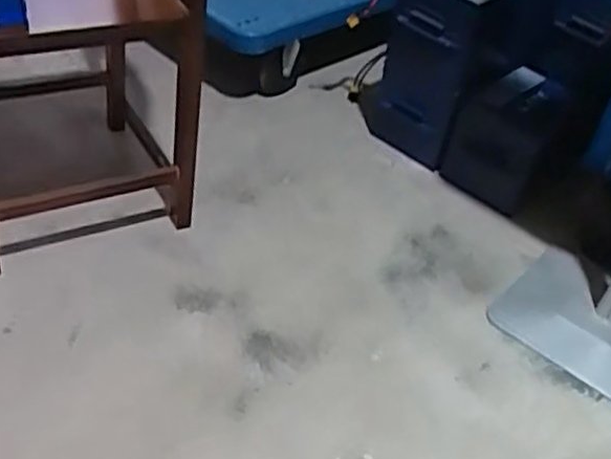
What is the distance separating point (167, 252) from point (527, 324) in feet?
2.159

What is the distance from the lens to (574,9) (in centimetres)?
151.1

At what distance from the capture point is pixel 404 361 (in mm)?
1177

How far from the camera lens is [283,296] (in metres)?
1.258

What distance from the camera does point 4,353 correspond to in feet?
3.851

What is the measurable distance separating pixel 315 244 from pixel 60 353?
50.1 centimetres

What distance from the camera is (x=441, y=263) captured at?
4.638 feet

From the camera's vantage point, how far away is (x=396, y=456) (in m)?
1.025

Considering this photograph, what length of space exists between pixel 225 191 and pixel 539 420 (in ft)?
2.458

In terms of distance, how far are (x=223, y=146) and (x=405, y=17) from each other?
1.500ft

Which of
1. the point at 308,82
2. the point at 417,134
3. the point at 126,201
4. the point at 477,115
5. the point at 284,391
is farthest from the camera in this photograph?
the point at 308,82

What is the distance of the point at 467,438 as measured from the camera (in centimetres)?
106.7

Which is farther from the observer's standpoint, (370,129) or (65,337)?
(370,129)

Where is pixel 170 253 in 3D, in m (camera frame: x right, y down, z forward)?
(-0.246, 0.045, 1.346)

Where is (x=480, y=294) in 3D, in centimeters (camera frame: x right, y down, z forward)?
(32.3, 12.2, 134.6)

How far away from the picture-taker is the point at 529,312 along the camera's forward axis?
1.289m

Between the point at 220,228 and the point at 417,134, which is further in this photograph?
the point at 417,134

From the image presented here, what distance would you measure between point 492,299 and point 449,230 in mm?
201

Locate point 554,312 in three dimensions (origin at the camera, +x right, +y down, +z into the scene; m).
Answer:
(0.440, 0.148, 1.281)

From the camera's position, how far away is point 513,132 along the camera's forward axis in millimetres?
1455

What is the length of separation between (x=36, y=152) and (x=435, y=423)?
981 mm

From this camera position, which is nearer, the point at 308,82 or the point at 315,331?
the point at 315,331

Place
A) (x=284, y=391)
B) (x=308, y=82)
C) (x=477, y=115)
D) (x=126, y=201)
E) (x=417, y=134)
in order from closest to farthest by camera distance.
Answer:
(x=284, y=391)
(x=126, y=201)
(x=477, y=115)
(x=417, y=134)
(x=308, y=82)
